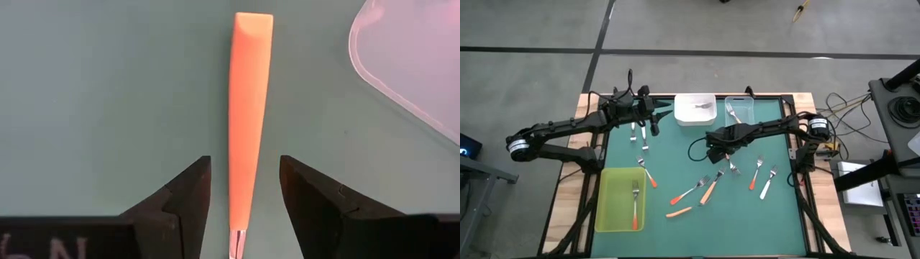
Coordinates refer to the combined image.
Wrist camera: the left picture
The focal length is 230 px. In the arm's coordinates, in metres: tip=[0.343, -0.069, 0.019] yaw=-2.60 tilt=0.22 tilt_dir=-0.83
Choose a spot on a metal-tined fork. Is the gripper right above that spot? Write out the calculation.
Metal-tined fork: pixel (247, 108)
Spot straight below the gripper: (249, 156)
Gap right in the picture ≈ -0.001 m
Gap up in the picture ≈ 0.026 m
Picture right, in the arm's axes = (cos(yaw), sin(yaw)) = (cos(-2.60), sin(-2.60)) = (-0.857, -0.516)
Picture up, in the arm's axes = (-sin(yaw), cos(yaw)) = (0.516, -0.857)
Move = gap right · picture right + gap up · picture up = -0.001 · (-0.857, -0.516) + 0.026 · (0.516, -0.857) = (0.014, -0.022) m
Goal = tip + move = (0.343, -0.069) + (0.014, -0.022) = (0.357, -0.091) m
Distance to move = √(0.014² + (-0.022)²) = 0.026 m
Lined up (within 0.02 m)? 0.026 ≥ 0.02, so no
